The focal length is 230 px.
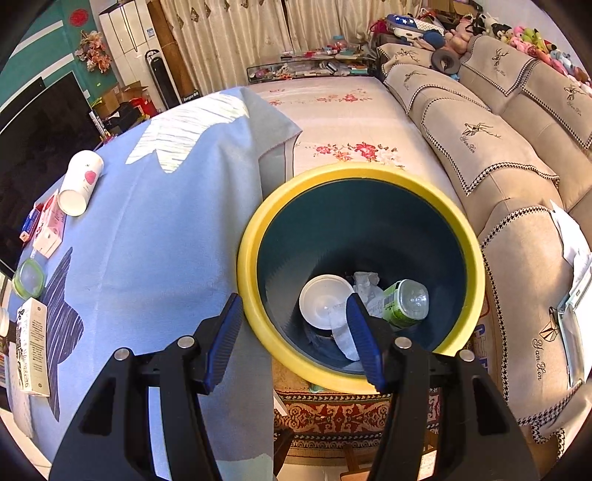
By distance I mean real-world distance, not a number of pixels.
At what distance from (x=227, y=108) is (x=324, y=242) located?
0.753 feet

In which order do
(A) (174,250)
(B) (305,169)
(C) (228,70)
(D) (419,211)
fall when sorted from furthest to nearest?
(C) (228,70), (B) (305,169), (D) (419,211), (A) (174,250)

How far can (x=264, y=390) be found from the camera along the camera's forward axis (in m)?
0.126

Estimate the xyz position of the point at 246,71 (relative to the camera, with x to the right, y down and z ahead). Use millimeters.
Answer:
(-495, -1788, 1865)

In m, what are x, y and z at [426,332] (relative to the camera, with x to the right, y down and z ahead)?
(0.137, 0.093, 0.193)

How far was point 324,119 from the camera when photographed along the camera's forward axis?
3.870ft

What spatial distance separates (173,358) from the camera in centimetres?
6.4

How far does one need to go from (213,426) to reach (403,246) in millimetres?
278

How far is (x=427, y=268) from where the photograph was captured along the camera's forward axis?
0.775 ft

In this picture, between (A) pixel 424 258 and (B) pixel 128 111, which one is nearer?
(A) pixel 424 258

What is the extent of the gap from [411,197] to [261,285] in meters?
0.183

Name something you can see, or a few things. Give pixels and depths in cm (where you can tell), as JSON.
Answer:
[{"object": "white lid", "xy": [322, 302], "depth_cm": 35.8}, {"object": "green can", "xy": [405, 303], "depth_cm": 22.8}, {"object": "yellow-rimmed bin", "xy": [251, 236], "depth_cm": 20.0}, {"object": "sofa", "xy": [499, 155]}, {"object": "green-lidded jar", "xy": [28, 278]}]

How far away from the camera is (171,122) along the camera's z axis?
0.854 ft

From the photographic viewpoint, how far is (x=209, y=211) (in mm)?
168

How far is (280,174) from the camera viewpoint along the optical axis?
0.436 meters

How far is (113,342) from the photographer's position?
0.117 m

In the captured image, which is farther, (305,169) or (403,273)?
(305,169)

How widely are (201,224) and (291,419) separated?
0.742 meters
